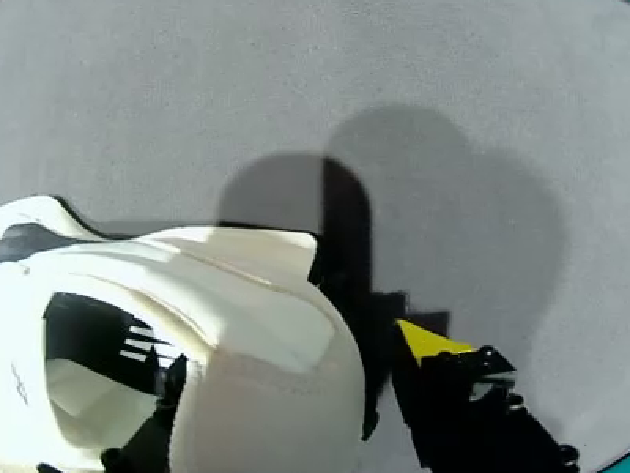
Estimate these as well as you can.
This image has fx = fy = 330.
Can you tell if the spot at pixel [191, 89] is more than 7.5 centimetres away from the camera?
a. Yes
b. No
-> a.
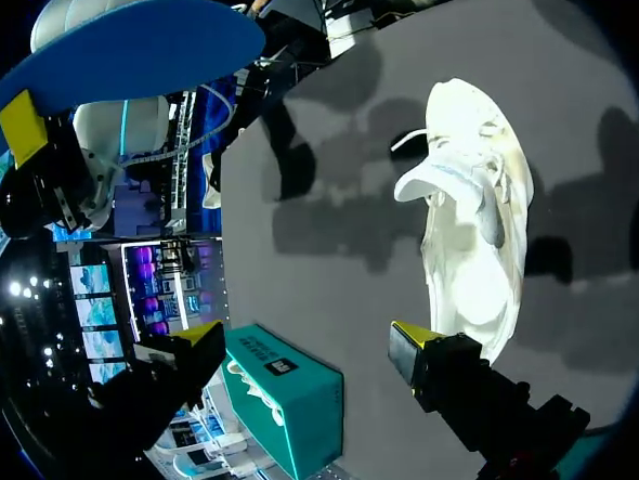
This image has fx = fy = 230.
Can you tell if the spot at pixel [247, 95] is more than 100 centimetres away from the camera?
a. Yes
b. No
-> a.
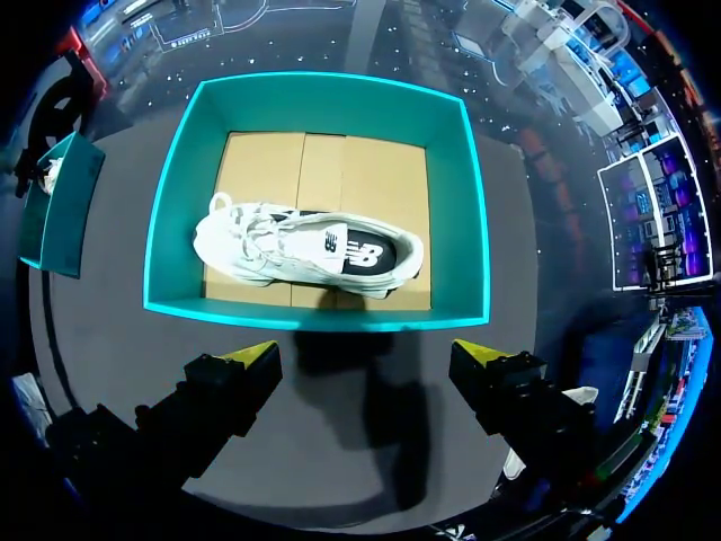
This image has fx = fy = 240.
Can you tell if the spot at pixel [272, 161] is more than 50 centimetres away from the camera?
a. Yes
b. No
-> b.
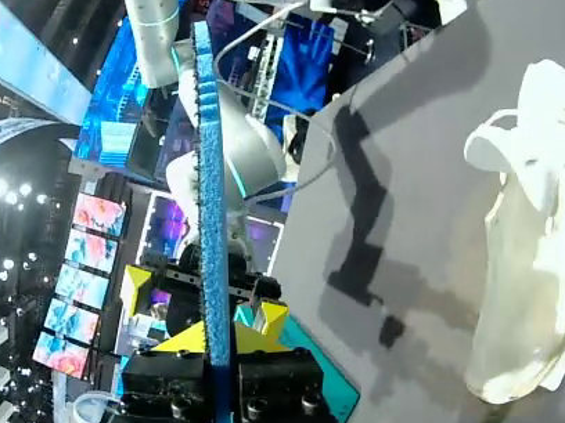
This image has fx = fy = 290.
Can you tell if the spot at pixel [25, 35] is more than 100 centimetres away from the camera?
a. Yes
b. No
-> a.
